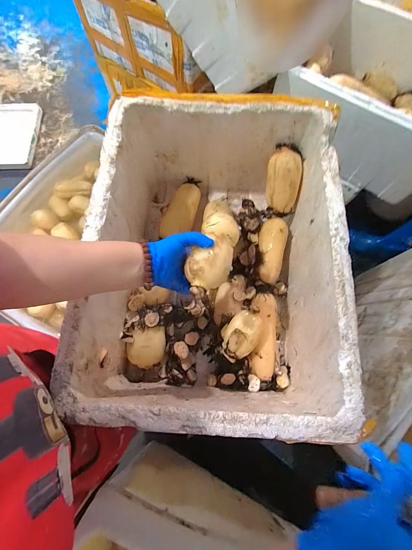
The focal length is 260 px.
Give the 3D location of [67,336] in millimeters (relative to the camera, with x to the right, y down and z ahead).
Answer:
(-207, 91, 397)

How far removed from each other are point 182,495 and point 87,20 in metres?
1.827

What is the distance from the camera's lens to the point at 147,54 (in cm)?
107.6

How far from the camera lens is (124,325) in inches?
23.51

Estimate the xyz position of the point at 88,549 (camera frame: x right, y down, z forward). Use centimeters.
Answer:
(-30.0, 69.7, 68.3)

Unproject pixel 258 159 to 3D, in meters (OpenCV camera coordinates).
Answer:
(0.133, -0.289, 0.655)

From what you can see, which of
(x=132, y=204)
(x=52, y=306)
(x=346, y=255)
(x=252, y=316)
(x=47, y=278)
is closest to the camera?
(x=47, y=278)

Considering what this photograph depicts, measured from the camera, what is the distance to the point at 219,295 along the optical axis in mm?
640

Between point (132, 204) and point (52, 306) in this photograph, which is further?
point (52, 306)

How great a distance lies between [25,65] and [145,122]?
2187mm

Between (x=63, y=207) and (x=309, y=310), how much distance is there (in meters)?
1.019

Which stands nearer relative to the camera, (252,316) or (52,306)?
(252,316)

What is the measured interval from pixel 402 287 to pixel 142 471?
3.246ft

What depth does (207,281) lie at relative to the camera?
15.99 inches

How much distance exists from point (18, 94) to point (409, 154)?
2335 mm

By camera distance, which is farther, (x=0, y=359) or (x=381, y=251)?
(x=381, y=251)

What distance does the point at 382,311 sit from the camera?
0.823m

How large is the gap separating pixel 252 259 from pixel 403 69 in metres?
1.100

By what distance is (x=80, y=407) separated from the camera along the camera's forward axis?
1.223ft

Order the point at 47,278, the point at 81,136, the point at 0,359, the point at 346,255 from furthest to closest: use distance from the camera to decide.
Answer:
the point at 81,136 > the point at 346,255 > the point at 47,278 > the point at 0,359

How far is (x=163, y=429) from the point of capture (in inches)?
14.32

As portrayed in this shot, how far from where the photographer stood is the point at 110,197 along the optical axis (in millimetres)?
475

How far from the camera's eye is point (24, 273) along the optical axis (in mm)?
314
